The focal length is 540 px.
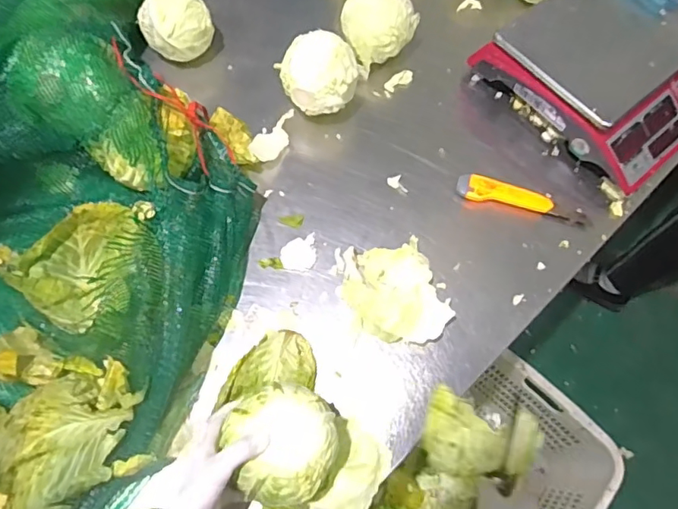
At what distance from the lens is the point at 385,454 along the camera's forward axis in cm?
66.0

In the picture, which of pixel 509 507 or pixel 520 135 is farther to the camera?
pixel 520 135

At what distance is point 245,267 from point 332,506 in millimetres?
322

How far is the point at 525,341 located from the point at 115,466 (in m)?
1.27

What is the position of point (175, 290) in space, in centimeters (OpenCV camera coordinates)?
(-19.0, 4.2, 62.9)

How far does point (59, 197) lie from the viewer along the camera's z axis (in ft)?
2.54

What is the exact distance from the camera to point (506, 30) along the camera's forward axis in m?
0.81

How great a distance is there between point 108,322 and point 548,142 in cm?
69.9

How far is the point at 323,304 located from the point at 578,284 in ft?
3.79

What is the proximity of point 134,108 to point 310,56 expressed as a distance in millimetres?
256

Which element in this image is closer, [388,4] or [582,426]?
[388,4]

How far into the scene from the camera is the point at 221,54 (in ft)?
2.93

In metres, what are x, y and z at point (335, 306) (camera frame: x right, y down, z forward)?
(-0.005, 0.069, 0.727)

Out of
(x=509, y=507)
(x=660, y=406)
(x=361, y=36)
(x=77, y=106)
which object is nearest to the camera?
(x=509, y=507)

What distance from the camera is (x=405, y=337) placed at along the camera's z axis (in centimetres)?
70.1

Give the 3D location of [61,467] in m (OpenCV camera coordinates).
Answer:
(-0.279, 0.214, 0.553)

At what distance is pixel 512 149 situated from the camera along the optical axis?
856mm

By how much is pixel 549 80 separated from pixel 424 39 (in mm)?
264

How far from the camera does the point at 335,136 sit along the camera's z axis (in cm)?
84.0

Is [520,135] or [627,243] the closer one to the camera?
[520,135]

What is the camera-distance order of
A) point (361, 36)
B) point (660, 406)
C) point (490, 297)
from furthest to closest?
point (660, 406) > point (361, 36) > point (490, 297)

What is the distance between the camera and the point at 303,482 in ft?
1.77

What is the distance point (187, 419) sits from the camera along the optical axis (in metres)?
0.66
